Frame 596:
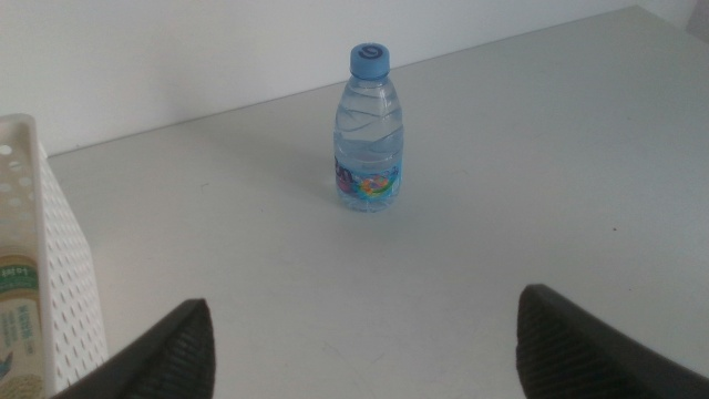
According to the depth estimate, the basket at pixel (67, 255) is 14.0 inches from the camera.
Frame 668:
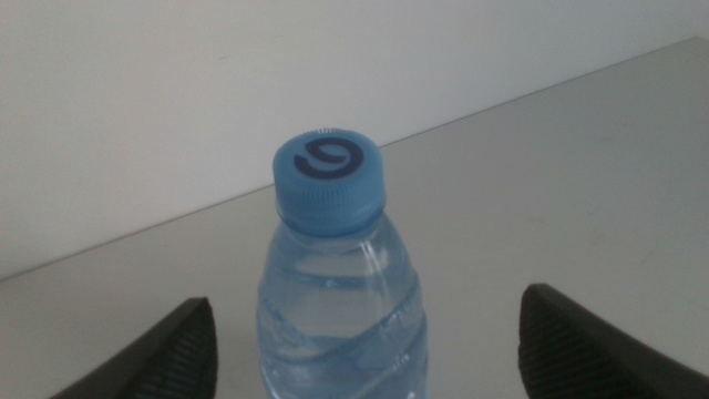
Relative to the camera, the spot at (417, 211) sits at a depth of 14.7 inches.
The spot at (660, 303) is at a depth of 11.8 inches.
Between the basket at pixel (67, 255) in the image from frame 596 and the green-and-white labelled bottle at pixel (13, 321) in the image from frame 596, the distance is 2.3 inches.
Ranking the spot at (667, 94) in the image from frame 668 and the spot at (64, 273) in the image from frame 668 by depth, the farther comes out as the spot at (667, 94) in the image from frame 668.
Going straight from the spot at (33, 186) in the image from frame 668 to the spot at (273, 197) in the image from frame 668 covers 6.2 inches.
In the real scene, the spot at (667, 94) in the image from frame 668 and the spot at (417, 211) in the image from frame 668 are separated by 12.1 inches, point to point.
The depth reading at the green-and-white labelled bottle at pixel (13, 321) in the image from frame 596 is 13.8 inches.
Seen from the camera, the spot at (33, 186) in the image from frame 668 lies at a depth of 12.2 inches.
